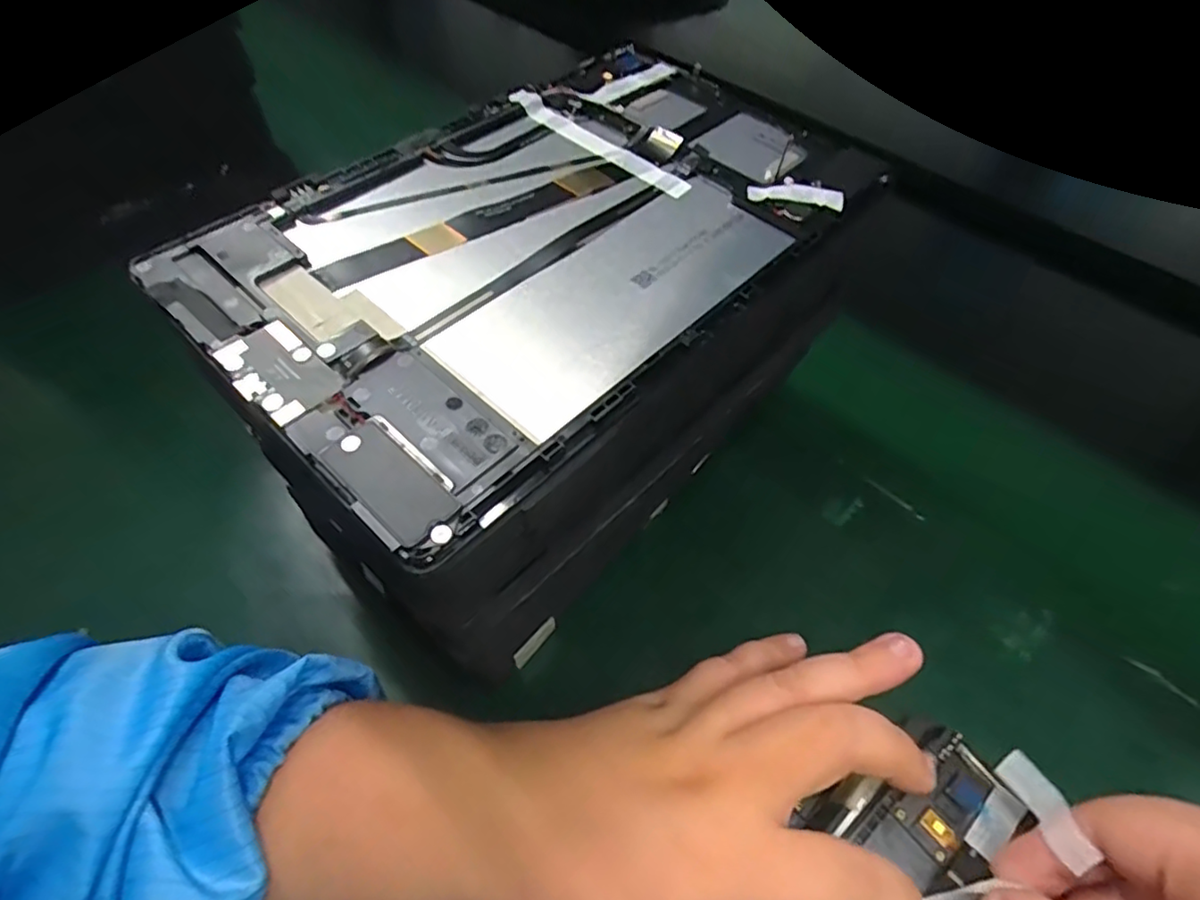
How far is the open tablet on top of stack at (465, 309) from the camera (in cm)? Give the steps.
Opposite edges: (255, 438), (878, 162)
Actual size ≈ 24.2 cm
Size in the image = sqrt((878 - 255)^2 + (438 - 162)^2) = 681 px
Focal length ≈ 610 px
Depth = focal length * actual size / size in the image = 610 * 24.2 / 681 = 21.7 cm
